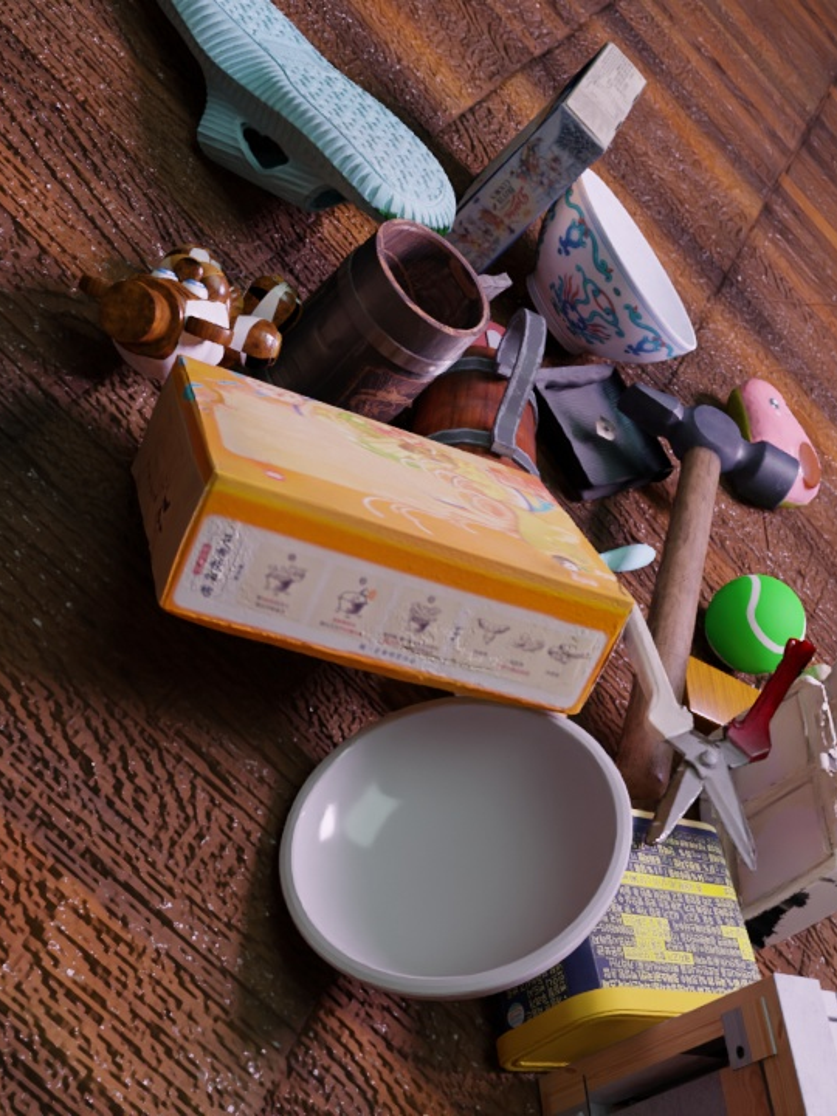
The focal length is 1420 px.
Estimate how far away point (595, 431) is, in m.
0.937
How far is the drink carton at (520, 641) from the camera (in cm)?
75.8
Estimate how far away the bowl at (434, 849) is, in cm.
61.3
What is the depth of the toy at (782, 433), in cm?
110.0
